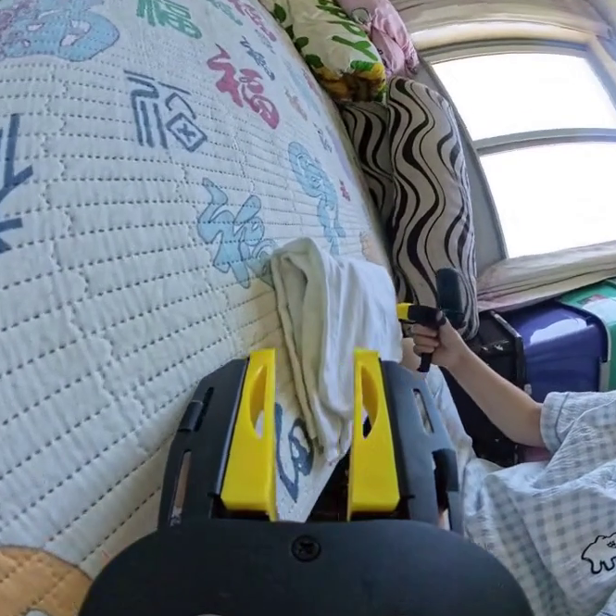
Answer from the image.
Prompt: Tell me the distance between the camera and pixel column 237, row 372. I need it in mm. No need to be exact.
Response: 102 mm

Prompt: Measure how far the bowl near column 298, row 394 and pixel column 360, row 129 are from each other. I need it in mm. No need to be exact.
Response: no bowl in this image

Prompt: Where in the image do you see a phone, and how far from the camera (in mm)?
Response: not in view

Prompt: Give an estimate of the distance between pixel column 385, row 235 and the shirt near column 327, row 325. I need it in mm. No need to be exact.
Response: 776 mm

